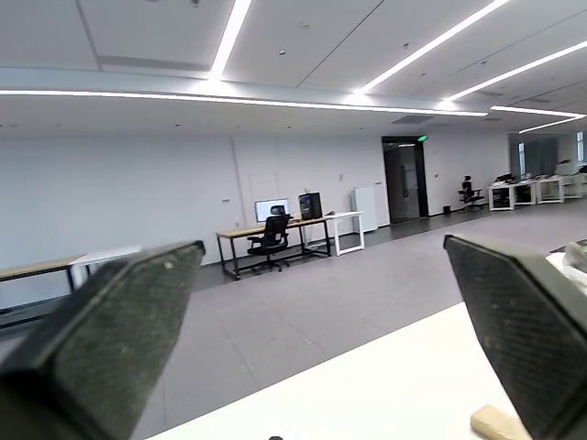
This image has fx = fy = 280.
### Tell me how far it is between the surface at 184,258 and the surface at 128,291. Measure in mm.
Looks like 21 mm.

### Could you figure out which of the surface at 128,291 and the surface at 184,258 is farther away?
Probably the surface at 184,258.

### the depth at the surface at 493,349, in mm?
71 mm from the camera.

